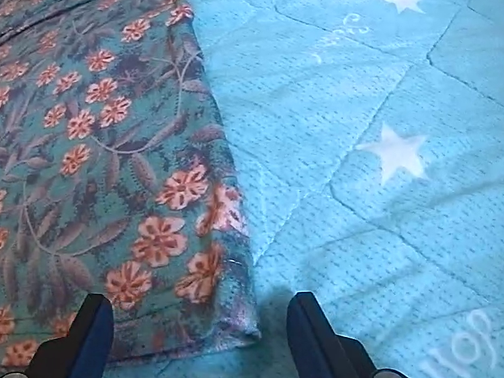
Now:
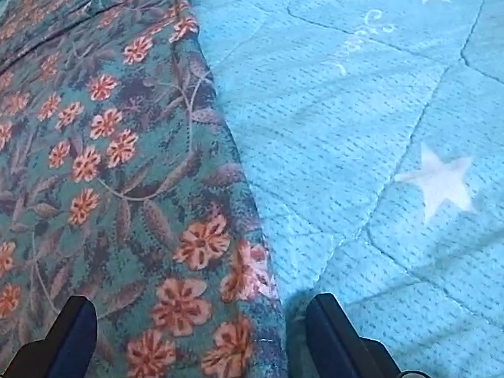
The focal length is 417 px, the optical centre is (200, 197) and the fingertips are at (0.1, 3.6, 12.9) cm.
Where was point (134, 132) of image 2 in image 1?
[128, 98]
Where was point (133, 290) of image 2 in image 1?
[117, 227]
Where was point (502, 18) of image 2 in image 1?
[470, 30]
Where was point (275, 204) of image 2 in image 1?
[250, 161]
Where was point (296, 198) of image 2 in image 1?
[268, 158]
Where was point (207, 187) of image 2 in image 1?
[191, 143]
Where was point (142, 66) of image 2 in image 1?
[139, 44]
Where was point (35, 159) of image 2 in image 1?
[30, 119]
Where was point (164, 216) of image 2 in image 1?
[150, 166]
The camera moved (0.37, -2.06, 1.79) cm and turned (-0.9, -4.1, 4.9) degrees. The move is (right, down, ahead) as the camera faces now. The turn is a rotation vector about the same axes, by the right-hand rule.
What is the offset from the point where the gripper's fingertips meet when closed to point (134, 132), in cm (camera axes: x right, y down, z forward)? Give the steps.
Match in image 1: (128, 98)
Lens distortion: small
Corrected for the turn = (128, 98) rotated by (0.9, 4.1, -4.9) degrees = (150, 97)
Disparity in y = 97 − 132 = -35 px
Pixels from centre = 97 − 197 = -100 px
Depth = (focal length × move down − pixels from centre × move ahead) ÷ disparity = (417 × (-2.06) − (-100) × 1.79) ÷ (-35) = (-859.02 − (-179)) ÷ (-35) = -680.02 ÷ (-35) = 19.4 cm
Right of the camera = (x − centre x) × depth ÷ focal length = (134 − 200) × 19.4 ÷ 417 = -3.1 cm
Down from the camera = (y − centre y) × depth ÷ focal length = (132 − 197) × 19.4 ÷ 417 = -3.0 cm
Offset = (right, down, depth) − fingertips = (-3.1, -3.0, 19.4) − (0.1, 3.6, 12.9) = (-3.2, -6.6, 6.5) cm
Would closing now pinch that exact spot? no
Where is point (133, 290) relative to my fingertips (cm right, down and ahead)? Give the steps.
Match in image 1: (117, 227)
Lens distortion: small
Corrected for the turn = (117, 227) rotated by (0.9, 4.1, -4.9) degrees = (150, 226)
Disparity in y = 226 − 290 = -64 px
Pixels from centre = 226 − 197 = 29 px
Depth = (focal length × move down − pixels from centre × move ahead) ÷ disparity = (417 × (-2.06) − 29 × 1.79) ÷ (-64) = (-859.02 − 51.91) ÷ (-64) = -910.93 ÷ (-64) = 14.2 cm
Right of the camera ≈ -2.4 cm
Down from the camera ≈ 3.3 cm
Offset = (right, down, depth) − fingertips = (-2.4, 3.3, 14.2) − (0.1, 3.6, 12.9) = (-2.5, -0.3, 1.3) cm
Would closing now pinch that exact spot? maybe
